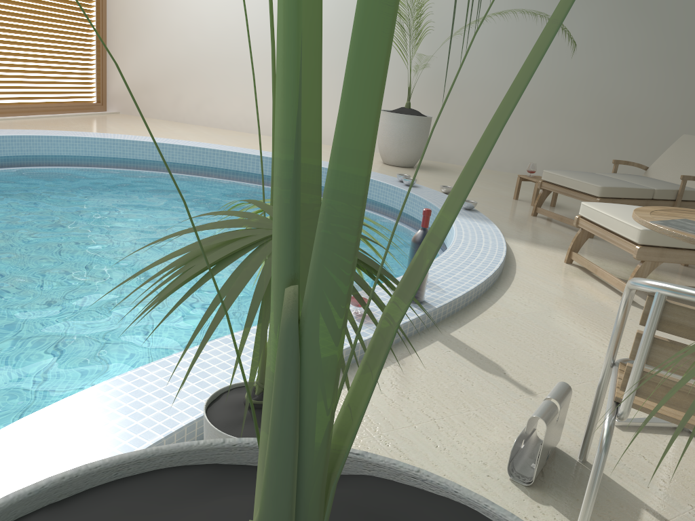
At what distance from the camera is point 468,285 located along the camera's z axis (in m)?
3.12

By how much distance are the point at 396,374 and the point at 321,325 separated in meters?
2.03

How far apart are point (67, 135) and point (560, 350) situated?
5.51m

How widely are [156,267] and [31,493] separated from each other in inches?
132

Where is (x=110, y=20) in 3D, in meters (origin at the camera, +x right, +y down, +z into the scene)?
(-3.56, -3.61, 9.07)

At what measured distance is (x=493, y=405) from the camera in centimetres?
212

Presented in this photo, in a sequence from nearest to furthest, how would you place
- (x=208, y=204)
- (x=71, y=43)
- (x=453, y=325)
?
(x=453, y=325)
(x=208, y=204)
(x=71, y=43)

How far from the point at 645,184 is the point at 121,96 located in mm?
7604

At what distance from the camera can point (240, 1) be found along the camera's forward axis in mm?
8517

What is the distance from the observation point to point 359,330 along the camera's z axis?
0.34 m

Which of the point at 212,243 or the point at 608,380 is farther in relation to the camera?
the point at 608,380

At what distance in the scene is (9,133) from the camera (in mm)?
5881

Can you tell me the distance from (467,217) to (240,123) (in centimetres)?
526

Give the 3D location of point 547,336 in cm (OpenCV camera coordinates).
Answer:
(93, 35, 279)

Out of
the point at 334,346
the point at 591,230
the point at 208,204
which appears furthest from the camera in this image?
the point at 208,204

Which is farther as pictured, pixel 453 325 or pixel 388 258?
pixel 388 258

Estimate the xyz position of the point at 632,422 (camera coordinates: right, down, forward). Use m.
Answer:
(0.99, 0.56, 2.08)

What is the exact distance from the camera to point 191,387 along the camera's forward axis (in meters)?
1.85

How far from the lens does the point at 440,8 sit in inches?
311

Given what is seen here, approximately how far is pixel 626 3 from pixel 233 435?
797 cm

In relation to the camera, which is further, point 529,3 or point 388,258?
point 529,3

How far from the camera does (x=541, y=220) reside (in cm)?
538

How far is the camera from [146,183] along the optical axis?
6.06 meters
